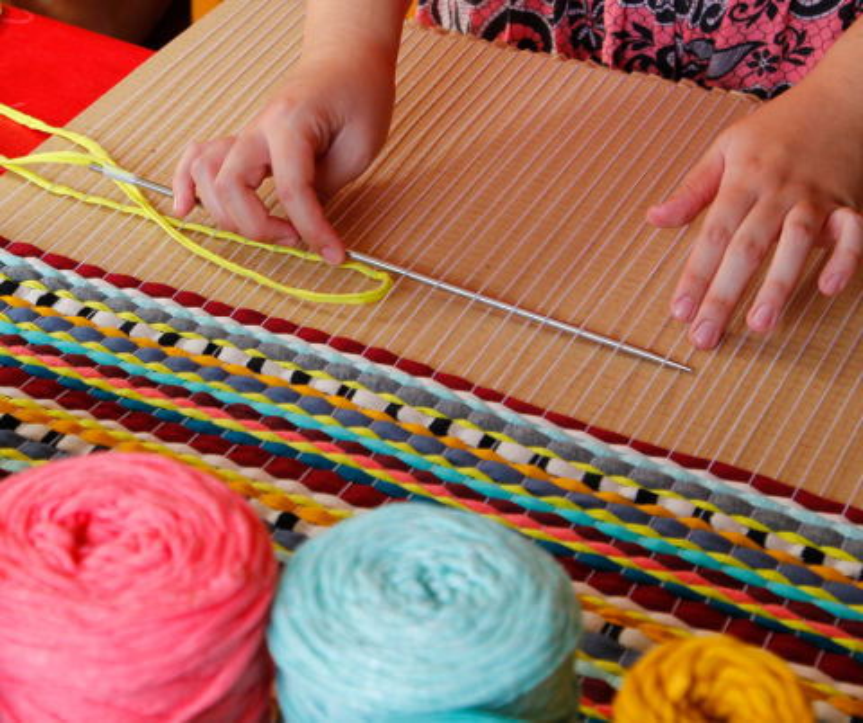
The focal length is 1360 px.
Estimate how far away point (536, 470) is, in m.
0.527
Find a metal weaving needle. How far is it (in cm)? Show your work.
Pixel: (435, 283)
Opposite edges: (90, 164), (689, 369)
Apparent size = √((689 − 90)² + (369 − 164)²) = 633 px
Real size ≈ 28.0 cm
Depth = focal length × real size / apparent size = 1360 × 28.0 / 633 = 60.2 cm
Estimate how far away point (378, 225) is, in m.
0.628
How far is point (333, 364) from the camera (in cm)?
56.3
